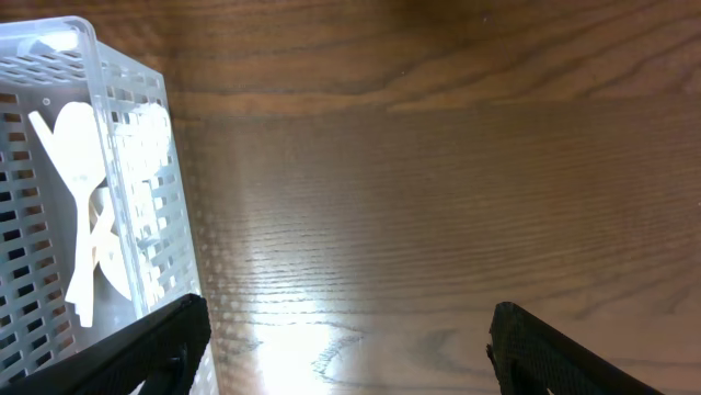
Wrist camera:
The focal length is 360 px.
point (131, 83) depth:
21.3 cm
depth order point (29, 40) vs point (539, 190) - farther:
point (539, 190)
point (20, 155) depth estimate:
25.6 cm
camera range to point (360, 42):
25.7 cm
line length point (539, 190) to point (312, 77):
19.4 cm
